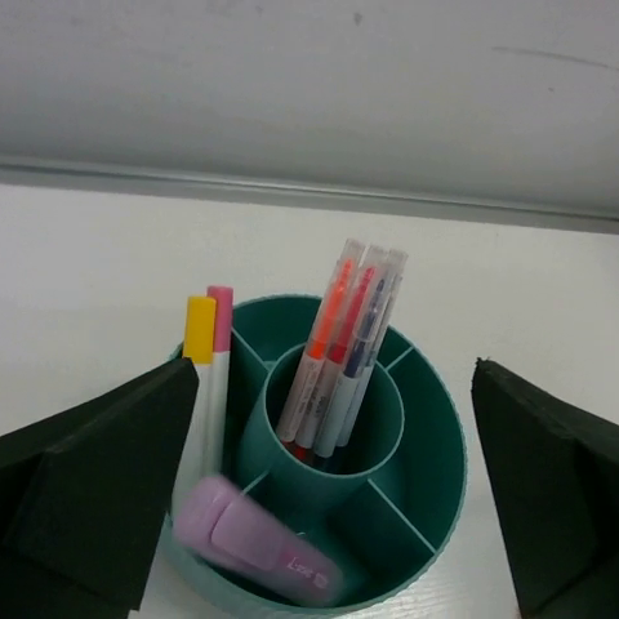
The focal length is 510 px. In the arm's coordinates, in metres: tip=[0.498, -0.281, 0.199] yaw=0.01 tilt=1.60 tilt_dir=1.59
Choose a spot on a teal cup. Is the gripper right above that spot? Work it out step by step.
Teal cup: at (448, 445)
Going straight down, the gripper lands at: (275, 467)
Error right in the image ≈ 0.090 m
Error up in the image ≈ 0.033 m
Image right, in the arm's axes = (cos(yaw), sin(yaw)) = (cos(0.01), sin(0.01)) = (1.000, 0.010)
Image up, in the arm's axes = (-sin(yaw), cos(yaw)) = (-0.010, 1.000)
Move = error right × image right + error up × image up = 0.090 × (1.000, 0.010) + 0.033 × (-0.010, 1.000) = (0.090, 0.034) m
New position = tip + move = (0.498, -0.281) + (0.090, 0.034) = (0.588, -0.247) m
Distance to move = √(0.090² + 0.034²) = 0.096 m
Lined up (within 0.02 m)? 0.096 ≥ 0.02, so no
